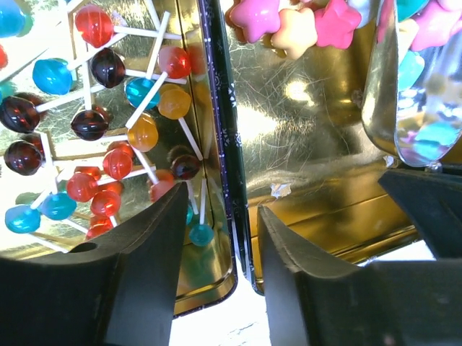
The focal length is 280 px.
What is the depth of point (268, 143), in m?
0.171
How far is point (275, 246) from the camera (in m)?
0.092
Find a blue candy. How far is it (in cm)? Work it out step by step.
Pixel: (52, 77)
Endpoints: (52, 59), (52, 94)
Apparent size = 94 - 59 = 35 px
Physical size ≈ 1.4 cm
Depth = focal length * physical size / apparent size = 280 * 1.4 / 35 = 11.2 cm
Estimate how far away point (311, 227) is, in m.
0.203
